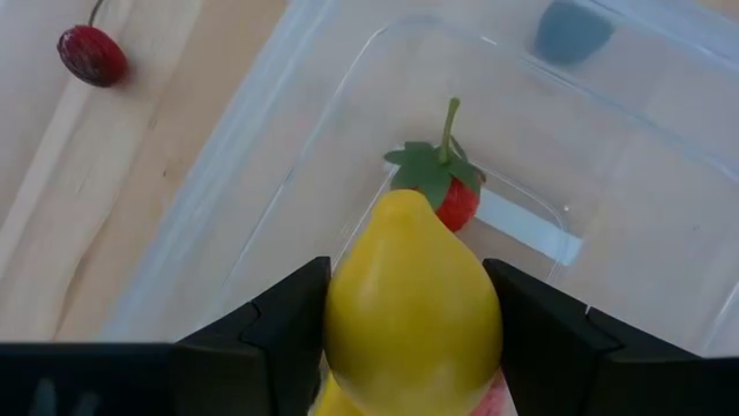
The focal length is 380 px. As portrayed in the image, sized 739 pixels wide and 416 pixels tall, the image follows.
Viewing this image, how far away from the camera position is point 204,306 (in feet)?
0.523

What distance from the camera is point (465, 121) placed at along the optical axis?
0.153 meters

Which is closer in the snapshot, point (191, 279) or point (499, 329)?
point (499, 329)

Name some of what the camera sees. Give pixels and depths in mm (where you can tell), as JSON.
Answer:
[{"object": "clear tupperware", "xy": [647, 138]}, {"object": "yellow lemon", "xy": [411, 294], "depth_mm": 80}]

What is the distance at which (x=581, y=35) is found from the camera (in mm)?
149

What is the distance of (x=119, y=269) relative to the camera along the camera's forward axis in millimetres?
162

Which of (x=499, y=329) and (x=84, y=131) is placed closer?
(x=499, y=329)

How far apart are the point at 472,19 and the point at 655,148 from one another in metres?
0.089

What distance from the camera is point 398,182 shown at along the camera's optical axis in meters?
0.147

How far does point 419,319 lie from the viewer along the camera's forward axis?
79 millimetres

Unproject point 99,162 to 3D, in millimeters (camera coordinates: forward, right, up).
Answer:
(165, -122, 22)

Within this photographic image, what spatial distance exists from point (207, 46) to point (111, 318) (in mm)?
126

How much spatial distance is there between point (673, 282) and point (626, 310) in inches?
0.81

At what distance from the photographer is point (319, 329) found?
93 millimetres

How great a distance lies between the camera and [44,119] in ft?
0.552

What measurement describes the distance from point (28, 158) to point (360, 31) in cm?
16.0

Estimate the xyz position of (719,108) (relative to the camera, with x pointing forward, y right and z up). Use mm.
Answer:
(144, 135, 40)
